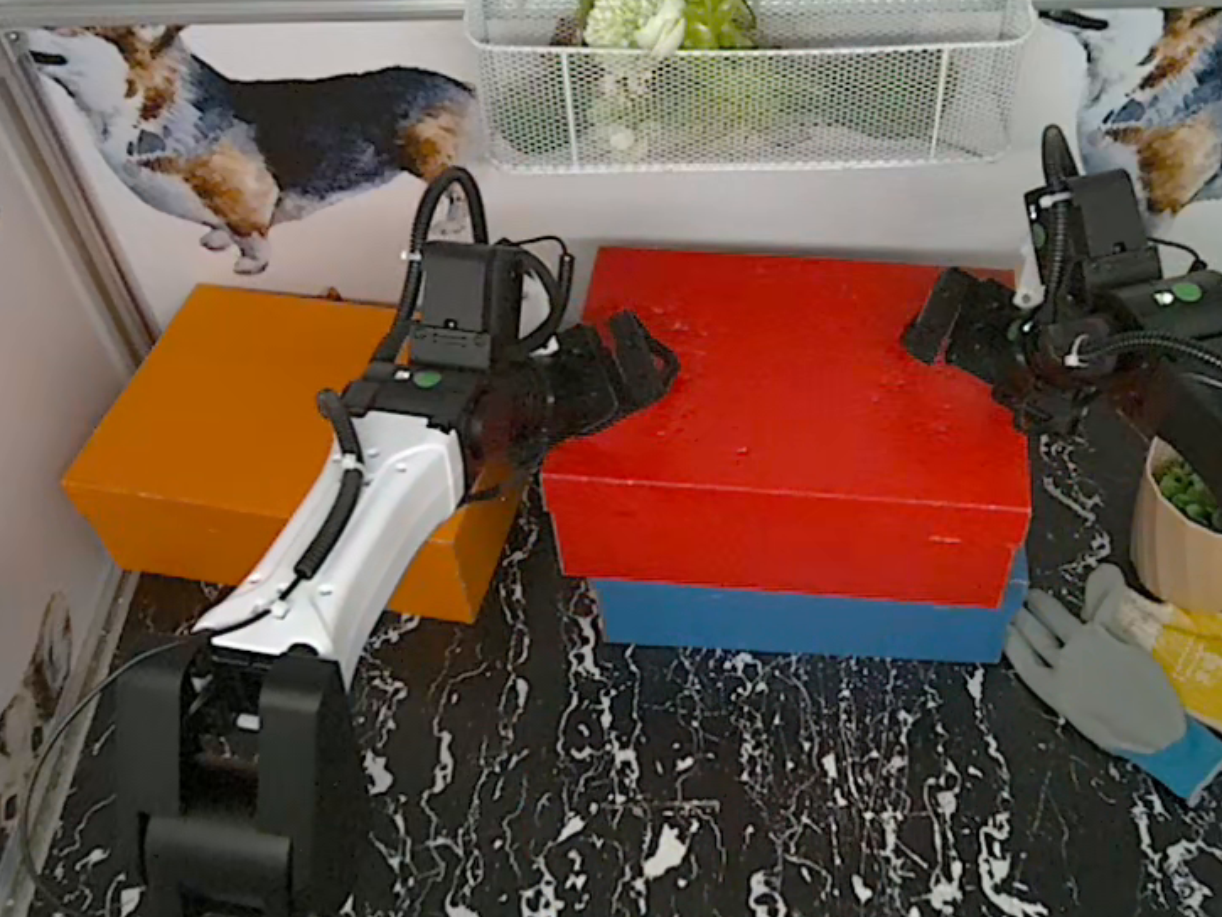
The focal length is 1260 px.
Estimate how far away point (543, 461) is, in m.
0.884
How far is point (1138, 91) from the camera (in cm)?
105.4
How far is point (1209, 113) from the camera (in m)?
1.069
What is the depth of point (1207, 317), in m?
0.685
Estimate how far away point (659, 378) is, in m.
0.852
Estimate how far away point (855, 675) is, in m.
1.031
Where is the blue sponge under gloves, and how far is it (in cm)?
(1195, 757), 97.4 cm
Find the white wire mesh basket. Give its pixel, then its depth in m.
(907, 56), 0.857 m
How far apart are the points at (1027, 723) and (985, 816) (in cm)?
9.3
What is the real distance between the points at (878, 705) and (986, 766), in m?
0.096
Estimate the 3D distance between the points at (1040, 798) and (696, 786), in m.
0.263
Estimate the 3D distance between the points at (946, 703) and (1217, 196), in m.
0.524
